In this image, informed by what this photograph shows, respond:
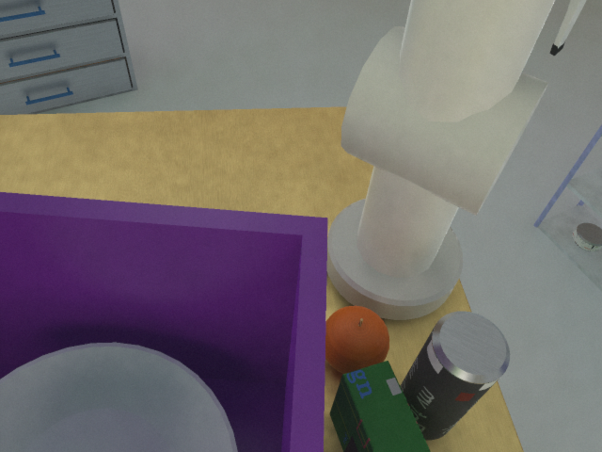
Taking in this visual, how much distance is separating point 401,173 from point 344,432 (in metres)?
0.208

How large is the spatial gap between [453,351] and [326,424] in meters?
0.152

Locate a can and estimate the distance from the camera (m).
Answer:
(454, 371), 0.329 m

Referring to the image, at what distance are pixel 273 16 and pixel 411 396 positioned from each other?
2.072 metres

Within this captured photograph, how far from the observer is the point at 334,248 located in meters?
0.506

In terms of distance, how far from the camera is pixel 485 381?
0.327 metres

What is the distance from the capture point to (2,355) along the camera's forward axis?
0.428 meters

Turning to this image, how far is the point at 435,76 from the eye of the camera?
0.315 metres

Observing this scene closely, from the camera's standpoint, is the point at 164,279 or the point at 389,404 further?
the point at 389,404

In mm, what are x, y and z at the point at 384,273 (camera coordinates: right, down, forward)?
(81, 46, 490)

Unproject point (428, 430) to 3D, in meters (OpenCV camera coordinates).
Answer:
(0.103, 0.165, 0.406)

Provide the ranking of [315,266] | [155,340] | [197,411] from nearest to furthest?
[315,266]
[197,411]
[155,340]

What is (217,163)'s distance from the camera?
61.9 cm

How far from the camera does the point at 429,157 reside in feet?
1.154

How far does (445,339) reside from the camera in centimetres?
34.0

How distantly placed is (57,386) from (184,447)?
0.095 meters

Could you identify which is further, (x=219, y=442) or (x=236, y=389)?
(x=236, y=389)

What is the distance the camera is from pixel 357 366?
425mm
